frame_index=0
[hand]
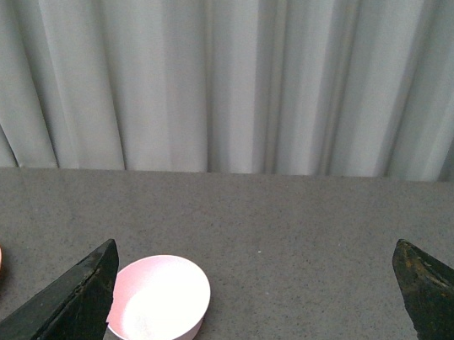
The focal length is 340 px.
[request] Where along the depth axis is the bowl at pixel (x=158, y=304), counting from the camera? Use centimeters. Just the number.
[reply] 42.1
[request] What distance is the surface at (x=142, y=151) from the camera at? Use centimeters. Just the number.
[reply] 69.8
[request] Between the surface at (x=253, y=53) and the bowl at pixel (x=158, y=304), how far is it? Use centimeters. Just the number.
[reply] 43.0
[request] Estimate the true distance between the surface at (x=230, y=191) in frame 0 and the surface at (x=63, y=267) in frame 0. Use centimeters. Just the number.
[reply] 31.1
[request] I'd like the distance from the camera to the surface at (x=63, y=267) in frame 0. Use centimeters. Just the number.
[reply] 47.2
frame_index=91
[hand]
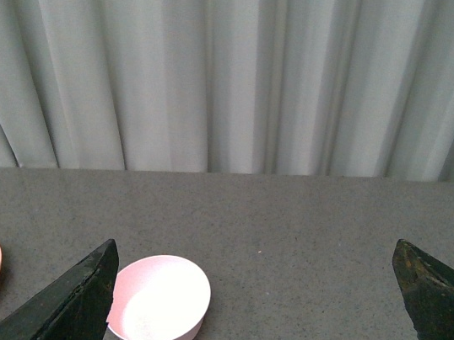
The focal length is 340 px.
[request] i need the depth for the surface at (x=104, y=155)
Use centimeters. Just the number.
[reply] 69.0
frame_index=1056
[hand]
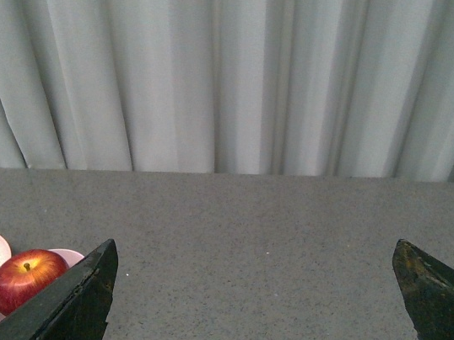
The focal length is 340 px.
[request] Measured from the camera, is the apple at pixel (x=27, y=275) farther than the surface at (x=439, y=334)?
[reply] Yes.
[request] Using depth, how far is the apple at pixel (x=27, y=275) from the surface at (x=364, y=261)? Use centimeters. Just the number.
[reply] 43.3
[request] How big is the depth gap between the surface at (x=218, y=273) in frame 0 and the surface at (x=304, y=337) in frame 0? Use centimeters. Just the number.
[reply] 8.4
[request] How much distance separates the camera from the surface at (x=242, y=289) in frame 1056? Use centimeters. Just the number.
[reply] 44.1
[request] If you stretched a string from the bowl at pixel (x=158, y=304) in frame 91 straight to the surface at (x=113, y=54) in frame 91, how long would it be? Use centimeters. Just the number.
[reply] 43.4
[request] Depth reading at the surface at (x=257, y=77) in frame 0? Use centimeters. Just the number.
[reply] 61.2
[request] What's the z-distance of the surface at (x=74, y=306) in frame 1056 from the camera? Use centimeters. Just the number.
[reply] 7.5
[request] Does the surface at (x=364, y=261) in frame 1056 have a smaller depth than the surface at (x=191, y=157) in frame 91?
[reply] Yes.
